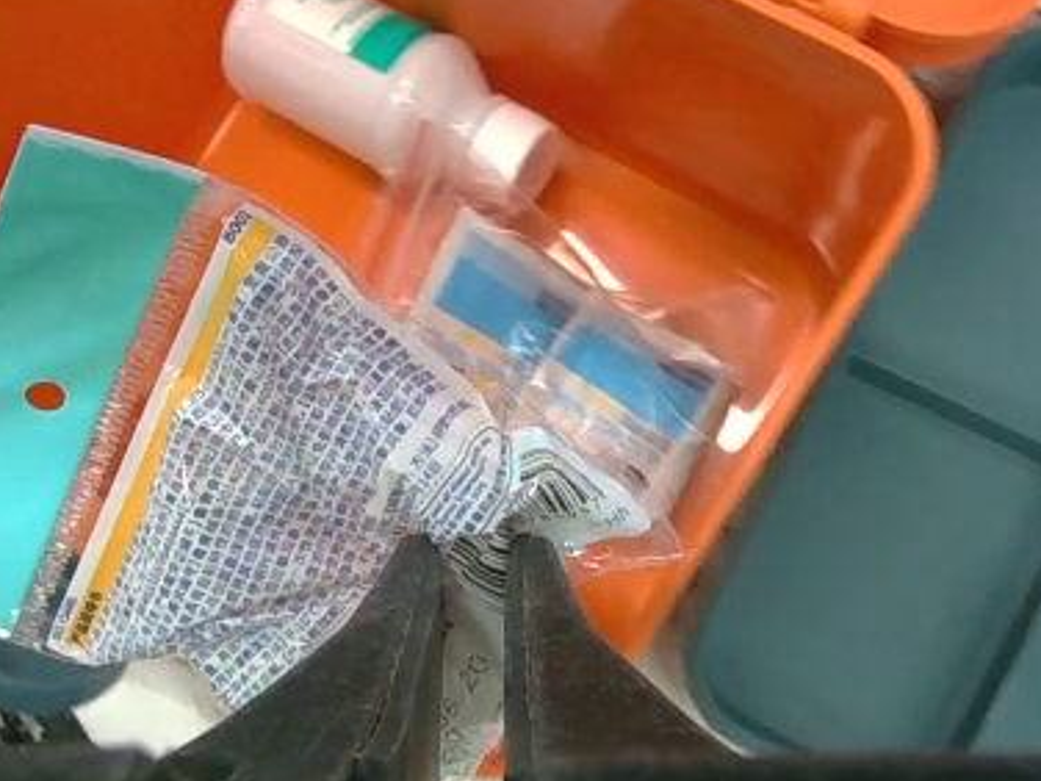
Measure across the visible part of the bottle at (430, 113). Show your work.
Physical size ≈ 10.5 cm
Edges: (235, 3), (546, 179)
Apparent size = √((546 - 235)² + (179 - 3)²) = 357 px
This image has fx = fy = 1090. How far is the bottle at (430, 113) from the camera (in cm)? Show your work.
Depth = focal length · physical size / apparent size = 1090 · 10.5 / 357 = 32.1 cm
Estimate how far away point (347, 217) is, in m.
0.350
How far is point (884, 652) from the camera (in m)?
0.306
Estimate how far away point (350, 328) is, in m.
0.134
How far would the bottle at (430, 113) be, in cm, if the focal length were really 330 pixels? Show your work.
Depth = focal length · physical size / apparent size = 330 · 10.5 / 357 = 9.7 cm
